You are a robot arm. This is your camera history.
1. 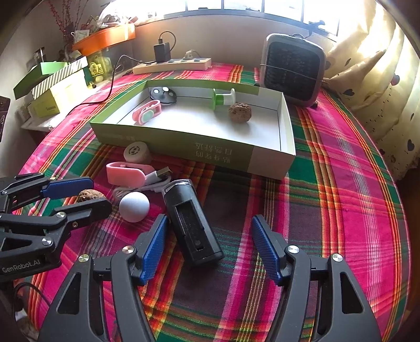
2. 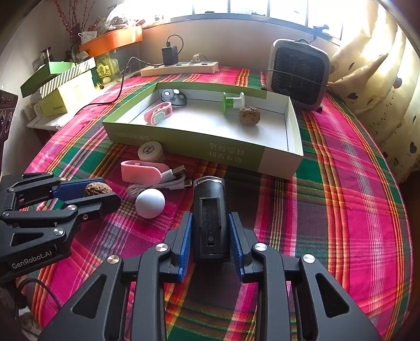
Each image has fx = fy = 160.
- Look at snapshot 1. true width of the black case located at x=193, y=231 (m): 0.023
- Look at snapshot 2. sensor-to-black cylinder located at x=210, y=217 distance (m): 0.108
